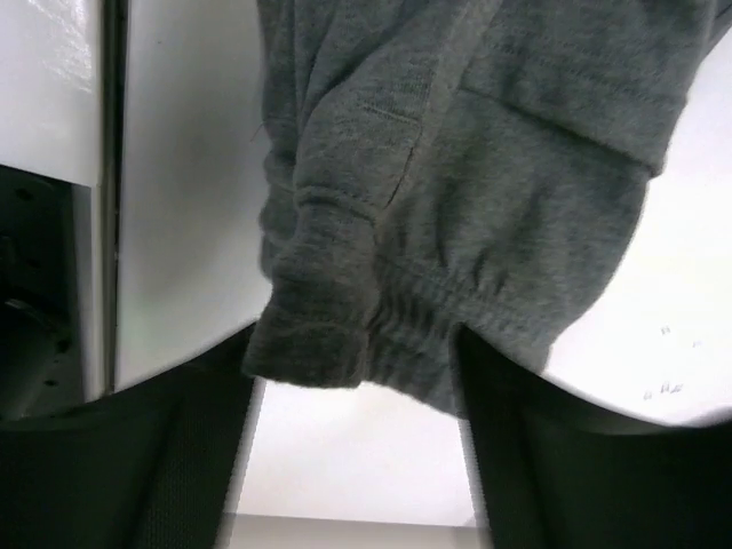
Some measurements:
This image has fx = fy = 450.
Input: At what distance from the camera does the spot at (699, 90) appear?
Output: Roughly 19.5 cm
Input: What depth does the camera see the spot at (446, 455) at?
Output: Roughly 40.9 cm
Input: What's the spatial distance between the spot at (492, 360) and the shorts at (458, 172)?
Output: Roughly 7.9 cm
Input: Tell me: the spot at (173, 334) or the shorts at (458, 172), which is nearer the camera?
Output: The shorts at (458, 172)
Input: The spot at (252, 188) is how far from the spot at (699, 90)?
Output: Roughly 20.5 cm
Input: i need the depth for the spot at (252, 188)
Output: Roughly 21.2 cm
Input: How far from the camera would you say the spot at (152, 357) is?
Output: Roughly 28.8 cm
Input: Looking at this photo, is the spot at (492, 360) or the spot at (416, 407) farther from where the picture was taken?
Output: The spot at (416, 407)
